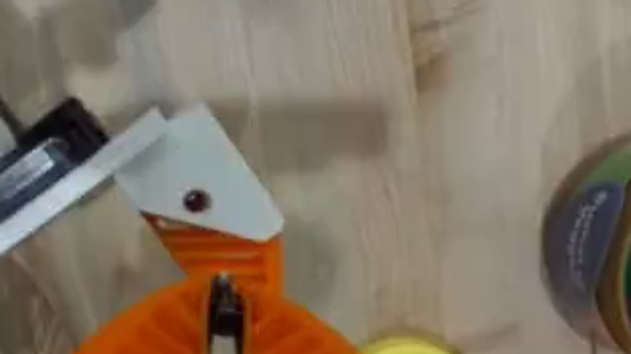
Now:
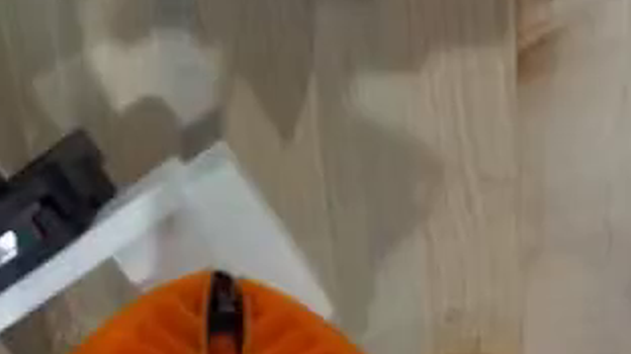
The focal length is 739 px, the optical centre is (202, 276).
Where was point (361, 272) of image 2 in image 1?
[301, 256]
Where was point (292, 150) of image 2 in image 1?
hidden
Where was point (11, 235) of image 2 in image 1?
[42, 151]
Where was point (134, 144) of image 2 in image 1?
hidden
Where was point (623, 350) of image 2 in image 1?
[523, 317]
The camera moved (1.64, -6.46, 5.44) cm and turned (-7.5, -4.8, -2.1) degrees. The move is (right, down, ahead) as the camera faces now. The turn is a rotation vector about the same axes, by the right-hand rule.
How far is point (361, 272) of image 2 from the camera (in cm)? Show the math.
Match in image 1: (301, 256)
Lens distortion: small
With the camera's turn undone = (301, 256) rotated by (7.5, 4.8, 2.1) degrees = (369, 162)
Shift in y = 162 - 272 = -110 px
Pixels from centre = 162 - 276 = -114 px
Depth = (focal length · move down - pixels from centre · move ahead) / shift = (739 · (-6.46) - (-114) · 5.44) / (-110) = (-4773.94 - (-620.16)) / (-110) = -4153.78 / (-110) = 37.8 cm
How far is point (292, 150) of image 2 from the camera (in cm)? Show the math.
Match in image 1: hidden, so can't triangulate
Estimated depth ≈ 36.0 cm
